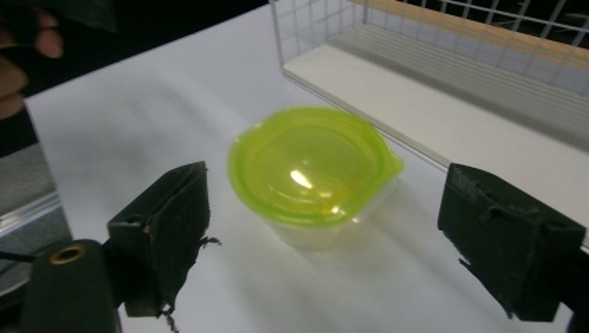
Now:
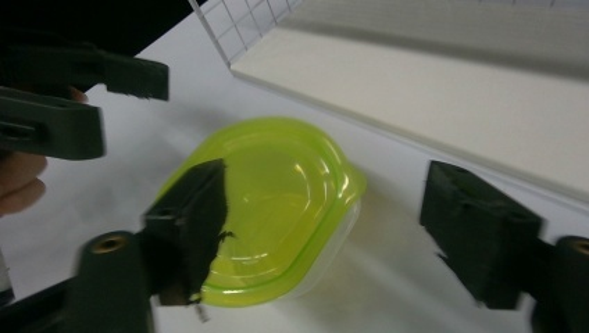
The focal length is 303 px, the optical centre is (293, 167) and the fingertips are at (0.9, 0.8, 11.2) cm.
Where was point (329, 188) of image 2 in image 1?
[373, 168]
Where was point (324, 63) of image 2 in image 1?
[365, 82]
